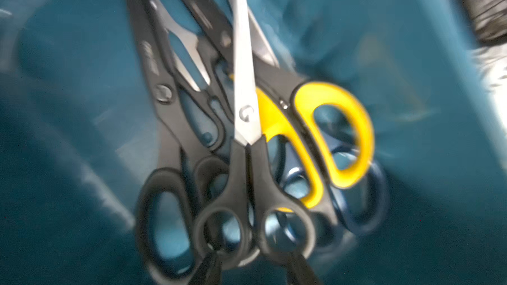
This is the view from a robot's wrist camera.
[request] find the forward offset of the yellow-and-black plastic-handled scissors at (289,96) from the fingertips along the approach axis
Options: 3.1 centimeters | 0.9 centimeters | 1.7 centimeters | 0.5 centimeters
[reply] 3.1 centimeters
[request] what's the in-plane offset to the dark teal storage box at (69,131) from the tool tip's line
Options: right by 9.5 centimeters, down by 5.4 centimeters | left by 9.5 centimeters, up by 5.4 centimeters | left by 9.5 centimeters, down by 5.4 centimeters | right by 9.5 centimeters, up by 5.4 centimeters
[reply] left by 9.5 centimeters, up by 5.4 centimeters
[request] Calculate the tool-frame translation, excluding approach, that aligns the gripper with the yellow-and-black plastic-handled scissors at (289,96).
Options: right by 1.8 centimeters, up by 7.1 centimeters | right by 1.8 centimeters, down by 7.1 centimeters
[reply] right by 1.8 centimeters, up by 7.1 centimeters
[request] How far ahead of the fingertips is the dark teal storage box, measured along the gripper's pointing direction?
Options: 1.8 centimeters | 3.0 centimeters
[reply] 3.0 centimeters
